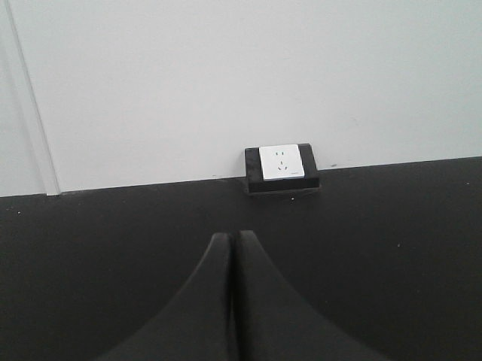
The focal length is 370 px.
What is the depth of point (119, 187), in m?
0.834
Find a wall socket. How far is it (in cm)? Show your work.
Position in the image: (282, 163)
Edges: (261, 164), (301, 160)
Size in the image = √((301 − 261)² + (164 − 160)²) = 40 px
Physical size ≈ 8.5 cm
Distance = focal length × physical size / size in the image = 370 × 8.5 / 40 = 78.6 cm
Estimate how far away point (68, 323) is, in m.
0.457
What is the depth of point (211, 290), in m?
0.081
